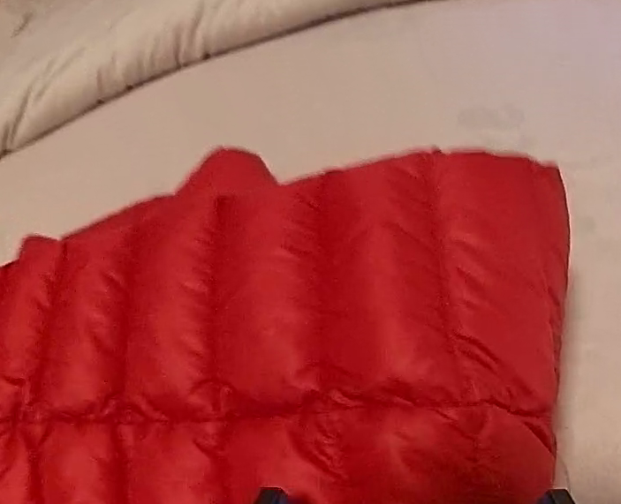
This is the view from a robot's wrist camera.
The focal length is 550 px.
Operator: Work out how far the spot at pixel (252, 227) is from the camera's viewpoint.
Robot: 6.6 in.
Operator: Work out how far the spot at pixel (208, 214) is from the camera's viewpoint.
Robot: 6.9 in.
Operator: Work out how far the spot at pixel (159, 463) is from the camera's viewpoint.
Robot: 5.2 in.
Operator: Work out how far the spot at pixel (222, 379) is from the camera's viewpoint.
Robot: 5.4 in.
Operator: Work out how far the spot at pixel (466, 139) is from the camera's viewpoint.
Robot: 12.3 in.
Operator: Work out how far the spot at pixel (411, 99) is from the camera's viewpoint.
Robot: 14.4 in.
